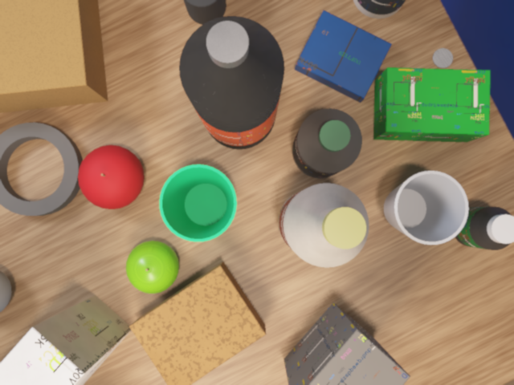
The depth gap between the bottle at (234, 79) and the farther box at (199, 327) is 0.209 metres.
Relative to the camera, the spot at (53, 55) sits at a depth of 0.653 metres.
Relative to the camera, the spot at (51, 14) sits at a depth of 0.655 metres.
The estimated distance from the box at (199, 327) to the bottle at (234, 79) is 0.317 metres.
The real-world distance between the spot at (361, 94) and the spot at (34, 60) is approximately 0.363 metres.
